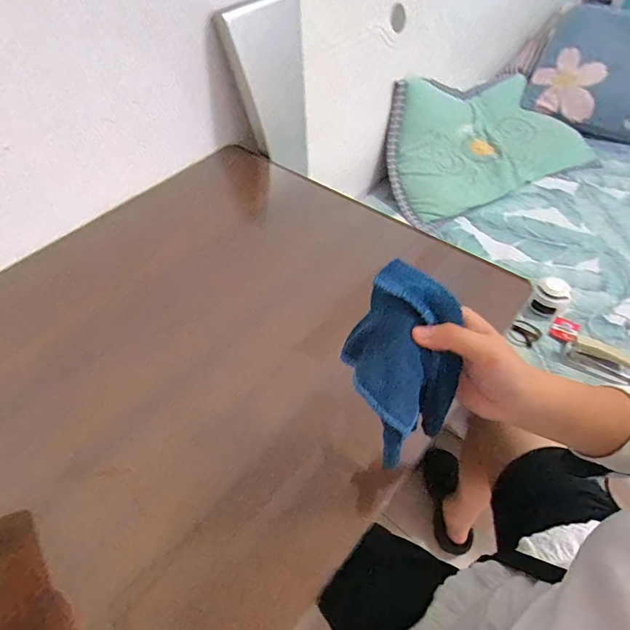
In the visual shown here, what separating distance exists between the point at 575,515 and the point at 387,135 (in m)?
1.011

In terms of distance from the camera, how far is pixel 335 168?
1.183 m

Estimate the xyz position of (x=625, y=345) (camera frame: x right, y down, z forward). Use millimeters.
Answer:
(643, 63, 846)

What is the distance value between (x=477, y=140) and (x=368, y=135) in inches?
16.62

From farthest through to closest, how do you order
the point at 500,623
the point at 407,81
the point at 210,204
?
the point at 407,81, the point at 210,204, the point at 500,623

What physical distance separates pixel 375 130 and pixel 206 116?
495 millimetres

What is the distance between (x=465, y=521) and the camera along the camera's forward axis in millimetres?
936

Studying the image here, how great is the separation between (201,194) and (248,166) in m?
0.134

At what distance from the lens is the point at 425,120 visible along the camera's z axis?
1.205m

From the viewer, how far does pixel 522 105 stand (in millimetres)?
1339

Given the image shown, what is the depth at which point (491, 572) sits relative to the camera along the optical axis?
53.0 cm

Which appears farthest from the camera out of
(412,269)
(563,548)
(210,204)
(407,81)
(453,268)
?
(407,81)

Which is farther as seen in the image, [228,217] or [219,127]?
[228,217]

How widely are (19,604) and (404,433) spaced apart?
481 millimetres

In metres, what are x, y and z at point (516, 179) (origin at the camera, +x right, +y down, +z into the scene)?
(0.615, -0.415, 1.249)

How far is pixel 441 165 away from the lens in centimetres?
125.9

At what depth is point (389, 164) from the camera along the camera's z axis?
1.206 metres

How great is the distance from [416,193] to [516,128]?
1.379 feet

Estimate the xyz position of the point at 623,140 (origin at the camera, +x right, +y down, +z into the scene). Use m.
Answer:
(0.936, -0.531, 1.241)

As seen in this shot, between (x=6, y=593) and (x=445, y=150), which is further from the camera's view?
(x=445, y=150)

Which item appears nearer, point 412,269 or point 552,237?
point 412,269

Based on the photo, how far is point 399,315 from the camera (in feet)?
1.040

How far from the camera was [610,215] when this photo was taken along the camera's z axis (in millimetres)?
1113
